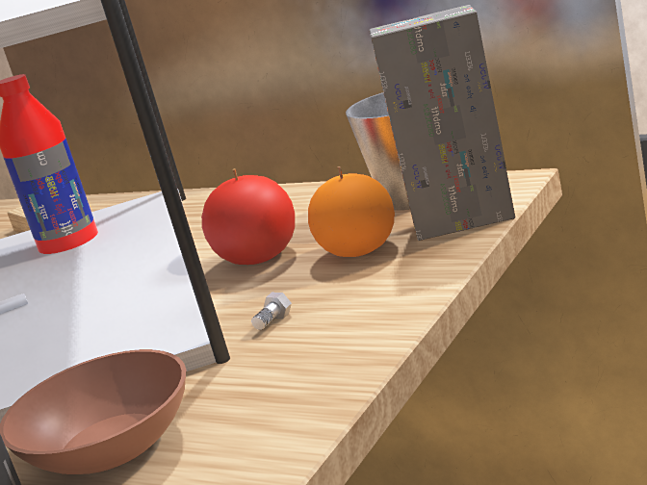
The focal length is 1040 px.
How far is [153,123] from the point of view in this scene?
0.70 metres

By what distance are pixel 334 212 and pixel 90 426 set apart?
0.872 ft

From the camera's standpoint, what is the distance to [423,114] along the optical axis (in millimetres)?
851

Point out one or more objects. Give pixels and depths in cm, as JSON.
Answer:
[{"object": "bowl", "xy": [96, 412], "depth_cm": 72.4}, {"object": "bolt", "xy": [271, 310], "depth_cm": 80.1}, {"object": "bottle", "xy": [42, 170], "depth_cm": 102.2}, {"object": "box", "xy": [444, 121], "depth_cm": 85.4}]

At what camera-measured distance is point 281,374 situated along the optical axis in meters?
0.73

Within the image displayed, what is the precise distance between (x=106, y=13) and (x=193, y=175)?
83.2 cm

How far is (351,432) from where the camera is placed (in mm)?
645

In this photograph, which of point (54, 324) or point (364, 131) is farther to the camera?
point (364, 131)

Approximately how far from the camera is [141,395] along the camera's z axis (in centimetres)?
72.3

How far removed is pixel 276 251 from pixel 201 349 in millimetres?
173

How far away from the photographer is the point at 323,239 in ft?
2.86

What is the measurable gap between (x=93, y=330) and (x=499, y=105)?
1.959 feet

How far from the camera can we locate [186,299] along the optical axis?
855mm

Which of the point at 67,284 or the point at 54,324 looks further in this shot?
the point at 67,284

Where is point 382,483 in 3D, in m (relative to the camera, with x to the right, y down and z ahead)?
(0.090, 0.368, 1.591)

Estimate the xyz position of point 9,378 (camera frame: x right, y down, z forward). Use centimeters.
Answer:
(-23.8, 10.3, 79.5)

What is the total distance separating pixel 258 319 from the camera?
791 millimetres
